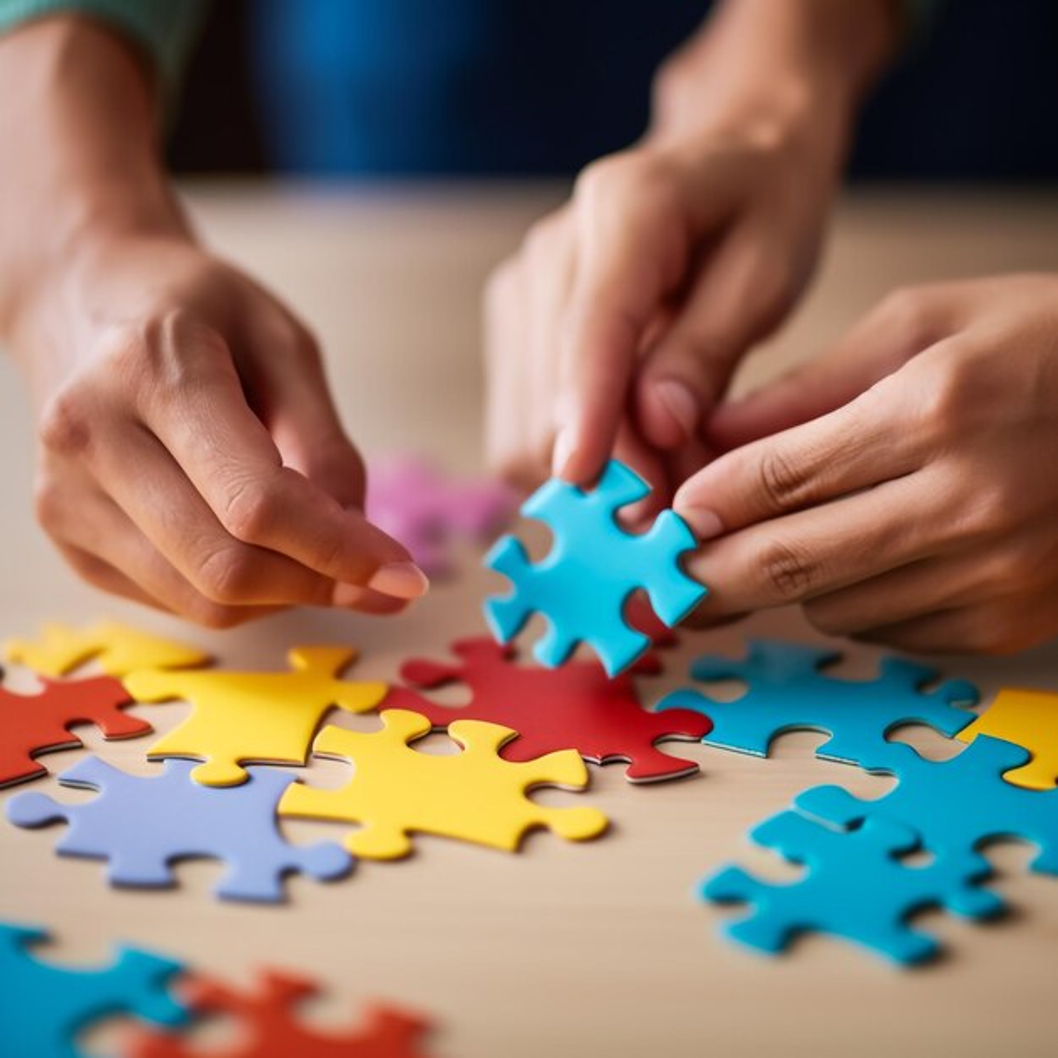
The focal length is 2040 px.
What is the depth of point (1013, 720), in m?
0.402
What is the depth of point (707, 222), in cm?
48.2
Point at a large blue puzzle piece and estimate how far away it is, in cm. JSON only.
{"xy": [820, 702], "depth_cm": 41.1}
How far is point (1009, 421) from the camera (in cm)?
39.9
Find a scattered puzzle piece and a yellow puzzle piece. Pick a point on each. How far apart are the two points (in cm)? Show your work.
Scattered puzzle piece: at (555, 708), depth: about 41.0 cm
Yellow puzzle piece: at (441, 788), depth: about 38.2 cm
Offset across the image: about 2.5 cm
Depth offset = 41.0 - 38.2 = 2.8 cm
Total distance = sqrt(offset across the image^2 + depth offset^2) = sqrt(2.5^2 + 2.8^2) = 3.8 cm
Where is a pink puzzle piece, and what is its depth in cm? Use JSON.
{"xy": [435, 509], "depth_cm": 50.8}
